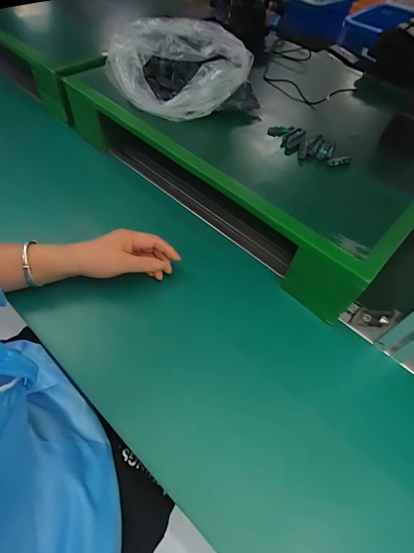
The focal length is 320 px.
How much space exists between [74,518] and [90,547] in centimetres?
3.8

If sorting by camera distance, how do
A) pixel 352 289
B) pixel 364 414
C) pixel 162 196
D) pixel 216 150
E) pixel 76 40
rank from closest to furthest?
1. pixel 352 289
2. pixel 364 414
3. pixel 216 150
4. pixel 162 196
5. pixel 76 40

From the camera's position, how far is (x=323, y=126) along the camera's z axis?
0.581 meters

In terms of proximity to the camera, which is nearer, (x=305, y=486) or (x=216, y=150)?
(x=305, y=486)

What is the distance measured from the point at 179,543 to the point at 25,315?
0.741 m

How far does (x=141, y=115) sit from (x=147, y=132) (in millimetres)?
55

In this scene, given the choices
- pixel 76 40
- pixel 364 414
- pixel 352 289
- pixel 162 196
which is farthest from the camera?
pixel 76 40

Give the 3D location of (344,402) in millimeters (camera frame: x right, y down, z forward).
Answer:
(182, 167, 421)

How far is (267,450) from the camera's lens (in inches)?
17.60

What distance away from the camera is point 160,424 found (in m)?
0.471

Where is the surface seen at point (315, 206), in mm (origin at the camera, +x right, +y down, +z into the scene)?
(178, -115, 523)

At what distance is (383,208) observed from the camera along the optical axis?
0.497 meters

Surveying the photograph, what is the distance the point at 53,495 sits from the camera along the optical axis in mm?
307

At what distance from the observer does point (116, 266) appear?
0.408 m

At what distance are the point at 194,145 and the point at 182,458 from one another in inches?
18.59

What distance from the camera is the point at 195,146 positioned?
50.0 cm

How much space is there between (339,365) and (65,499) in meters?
0.350

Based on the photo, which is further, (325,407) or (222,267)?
(222,267)

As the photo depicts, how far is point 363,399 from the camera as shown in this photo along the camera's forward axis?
41.4cm

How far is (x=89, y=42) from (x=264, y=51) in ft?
2.307

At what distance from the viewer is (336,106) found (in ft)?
1.820

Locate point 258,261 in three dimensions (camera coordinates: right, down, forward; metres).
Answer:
(0.079, -0.023, 0.491)

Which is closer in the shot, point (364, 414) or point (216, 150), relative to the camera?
point (364, 414)
